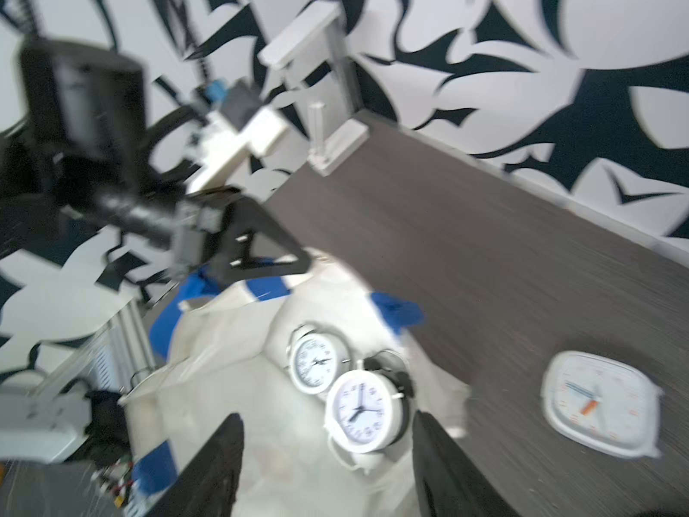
I'd like the distance from the camera to the spot at pixel (148, 134). Give it in millimeters.

214 mm

I'd like the distance from the camera to the spot at pixel (608, 145). Give it in millimeters.

412 mm

I'd like the distance from the camera to the spot at pixel (650, 314). Give it in millimeters.

379 mm

